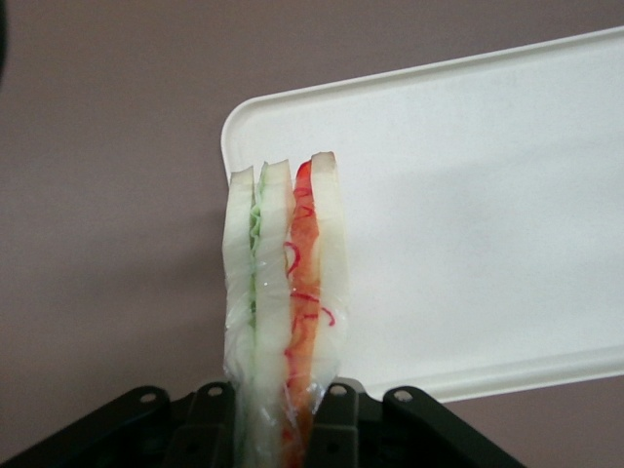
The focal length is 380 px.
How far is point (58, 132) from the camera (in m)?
0.305
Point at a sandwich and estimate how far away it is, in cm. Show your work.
Position in the image: (285, 292)
Edges: (226, 311), (346, 309)
Apparent size = sqrt((346 - 226)^2 + (311 - 309)^2) = 120 px
Physical size ≈ 4.5 cm
Depth = focal length * physical size / apparent size = 380 * 4.5 / 120 = 14.2 cm
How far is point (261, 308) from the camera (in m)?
0.135
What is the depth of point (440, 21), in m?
0.288
